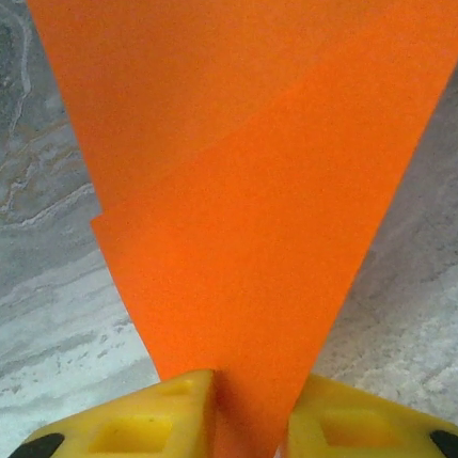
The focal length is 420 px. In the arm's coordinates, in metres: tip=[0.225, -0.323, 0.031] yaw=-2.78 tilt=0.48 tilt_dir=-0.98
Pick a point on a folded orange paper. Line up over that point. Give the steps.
Folded orange paper: pixel (243, 170)
Spot straight below the gripper: (243, 392)
Gap right in the image ≈ 0.001 m
Gap up in the image ≈ 0.048 m
Image right, in the arm's axes = (cos(yaw), sin(yaw)) = (cos(-2.78), sin(-2.78)) = (-0.935, -0.354)
Image up, in the arm's axes = (-sin(yaw), cos(yaw)) = (0.354, -0.935)
Move = gap right × image right + gap up × image up = 0.001 × (-0.935, -0.354) + 0.048 × (0.354, -0.935) = (0.016, -0.045) m
Goal = tip + move = (0.225, -0.323) + (0.016, -0.045) = (0.241, -0.368) m
Length of the move = √(0.016² + (-0.045)²) = 0.048 m
Already lined up (within 0.02 m)? 0.048 ≥ 0.02, so no
